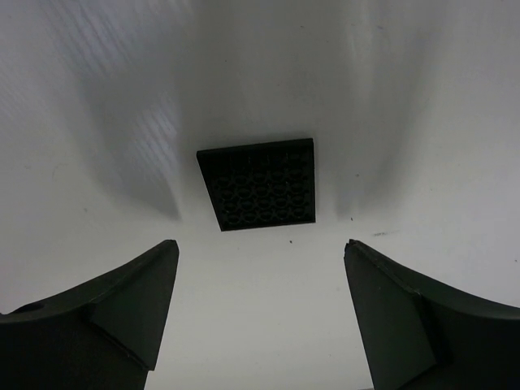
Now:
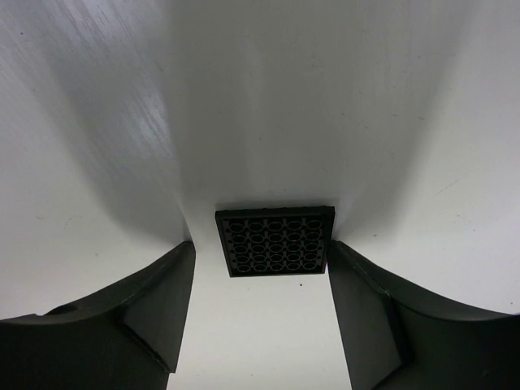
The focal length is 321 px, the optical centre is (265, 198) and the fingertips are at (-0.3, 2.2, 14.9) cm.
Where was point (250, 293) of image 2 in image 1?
[243, 252]
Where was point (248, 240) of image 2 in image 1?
[233, 184]
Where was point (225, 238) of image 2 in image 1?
[210, 183]
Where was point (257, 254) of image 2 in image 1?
[245, 201]
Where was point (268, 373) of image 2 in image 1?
[275, 361]
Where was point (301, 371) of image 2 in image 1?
[309, 357]
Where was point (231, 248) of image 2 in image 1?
[218, 195]
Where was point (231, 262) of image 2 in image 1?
[220, 214]
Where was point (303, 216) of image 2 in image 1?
[284, 151]
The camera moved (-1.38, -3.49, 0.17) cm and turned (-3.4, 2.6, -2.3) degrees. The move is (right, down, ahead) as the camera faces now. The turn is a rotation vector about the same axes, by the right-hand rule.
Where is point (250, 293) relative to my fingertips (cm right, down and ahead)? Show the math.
In image 1: (243, 252)
Lens distortion: small
Without the rotation = (243, 252) rotated by (3.4, -2.6, 2.3) degrees = (227, 232)
Shift in y = 232 - 293 = -61 px
Pixels from centre = 232 - 198 = 34 px
Depth = (focal length × move down - pixels from centre × move ahead) / shift = (321 × (-3.49) - 34 × 0.17) / (-61) = (-1120.29 - 5.78) / (-61) = -1126.07 / (-61) = 18.5 cm
Right of the camera = (x - centre x) × depth / focal length = (250 - 265) × 18.5 / 321 = -0.9 cm
Down from the camera = (y - centre y) × depth / focal length = (293 - 198) × 18.5 / 321 = 5.5 cm
From the fingertips = (right, down, depth) - fingertips = (-0.9, 5.5, 18.5) - (-0.3, 2.2, 14.9) = (-0.6, 3.3, 3.6) cm
Between the fingers? no
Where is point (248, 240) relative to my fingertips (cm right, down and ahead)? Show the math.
In image 1: (233, 184)
Lens distortion: small
Without the rotation = (233, 184) rotated by (3.4, -2.6, 2.3) degrees = (219, 163)
Shift in y = 163 - 240 = -77 px
Pixels from centre = 163 - 198 = -35 px
Depth = (focal length × move down - pixels from centre × move ahead) / shift = (321 × (-3.49) - (-35) × 0.17) / (-77) = (-1120.29 - (-5.95)) / (-77) = -1114.34 / (-77) = 14.5 cm
Right of the camera = (x - centre x) × depth / focal length = (248 - 265) × 14.5 / 321 = -0.8 cm
Down from the camera = (y - centre y) × depth / focal length = (240 - 198) × 14.5 / 321 = 1.9 cm
From the fingertips = (right, down, depth) - fingertips = (-0.8, 1.9, 14.5) - (-0.3, 2.2, 14.9) = (-0.5, -0.3, -0.4) cm
Between the fingers? yes
